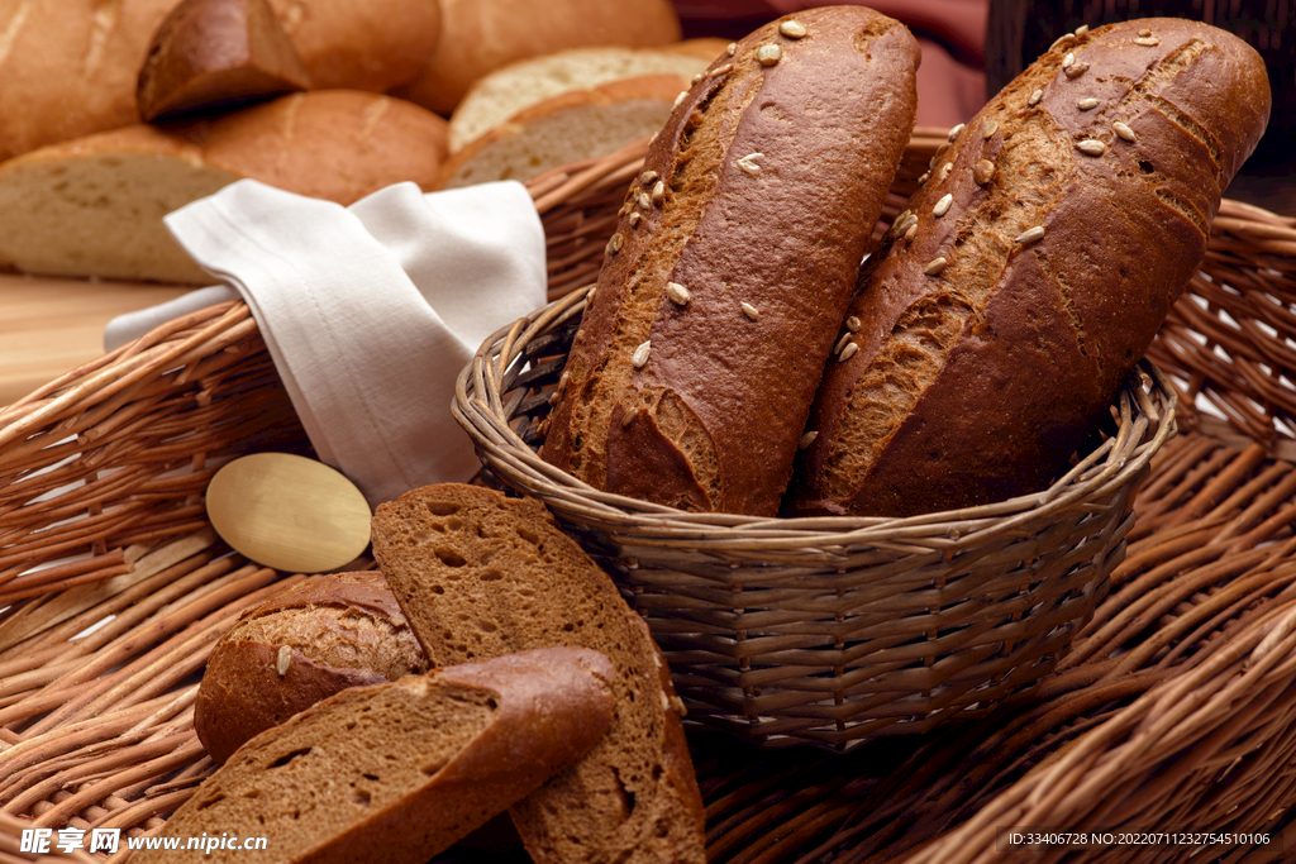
how wide the dark rye bread loaf seen at (1030, 272) is?
A: 21 millimetres B: 33 millimetres C: 54 millimetres D: 88 millimetres
Answer: D
Before I go further, how long is the round wooden disc?
A: 64 millimetres B: 36 millimetres
Answer: A
Depth of the white bread loaf seen at (570, 77) from the viewer?
A: 470 millimetres B: 263 millimetres C: 842 millimetres
Answer: C
